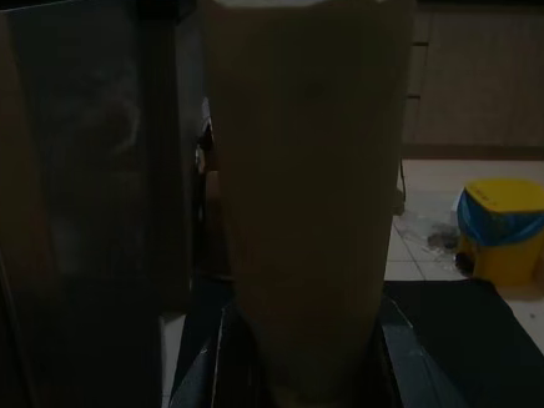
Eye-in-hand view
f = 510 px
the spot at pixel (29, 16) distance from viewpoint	32.1 centimetres
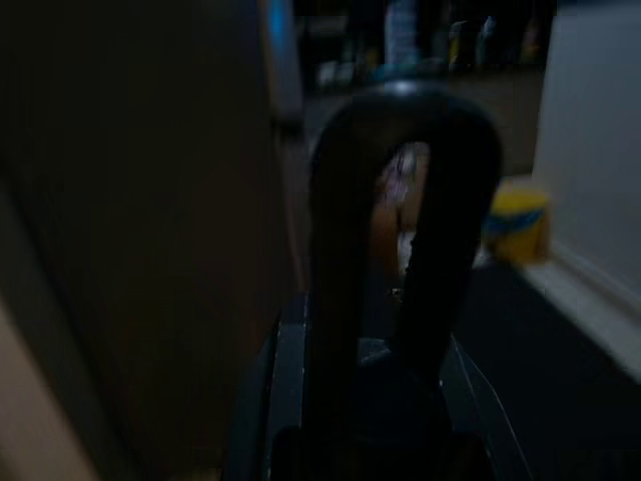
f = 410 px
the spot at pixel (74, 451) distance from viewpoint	63.0 centimetres
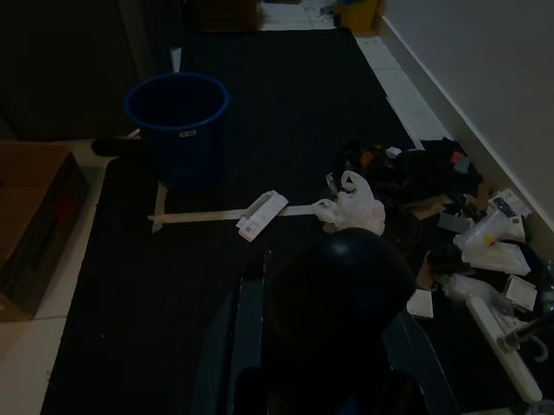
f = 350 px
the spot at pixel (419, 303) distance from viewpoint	68.5 centimetres
